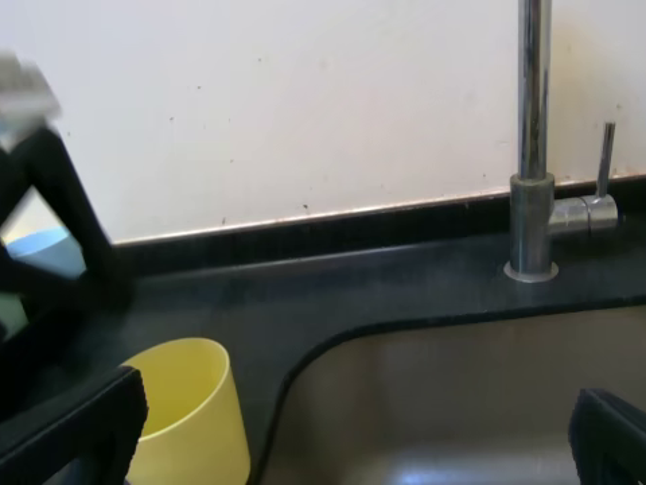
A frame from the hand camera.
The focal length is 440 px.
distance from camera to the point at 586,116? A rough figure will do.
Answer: 421 millimetres
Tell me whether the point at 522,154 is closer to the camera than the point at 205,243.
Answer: Yes
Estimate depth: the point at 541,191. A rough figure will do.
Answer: 349 millimetres
